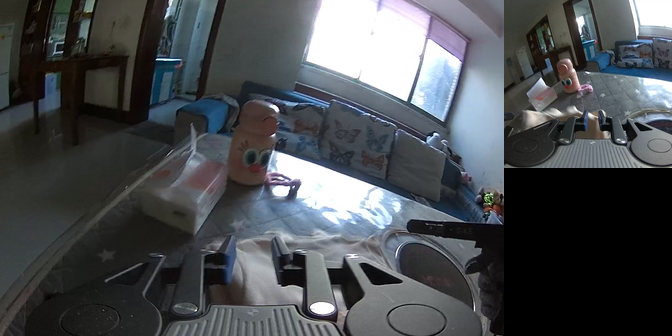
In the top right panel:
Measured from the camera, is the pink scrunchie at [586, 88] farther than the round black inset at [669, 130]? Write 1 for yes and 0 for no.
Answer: 1
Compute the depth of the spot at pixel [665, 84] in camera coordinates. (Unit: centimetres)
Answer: 32.8
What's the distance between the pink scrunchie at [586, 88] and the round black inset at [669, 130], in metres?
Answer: 0.350
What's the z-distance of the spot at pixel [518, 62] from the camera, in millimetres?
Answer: 3380
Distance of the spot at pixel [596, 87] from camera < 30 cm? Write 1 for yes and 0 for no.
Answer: 0
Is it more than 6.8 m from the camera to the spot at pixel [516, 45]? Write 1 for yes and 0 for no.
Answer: 0
